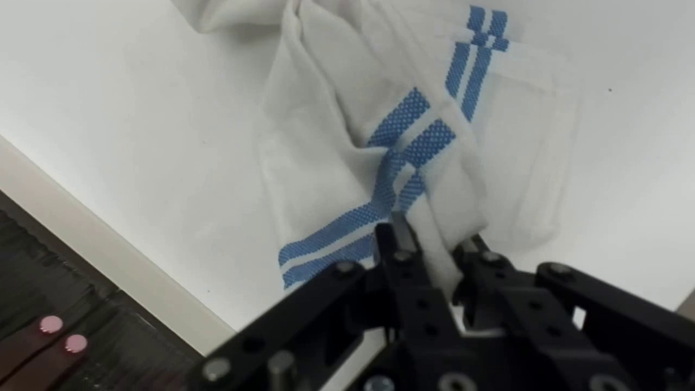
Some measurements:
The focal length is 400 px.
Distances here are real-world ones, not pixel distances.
The vector from point (270,356) to point (658,121) has a length of 29cm.
Measured from the camera, the farther of point (79,300) and point (643,182) is point (79,300).
The camera is separated from point (658,121) by 26cm.
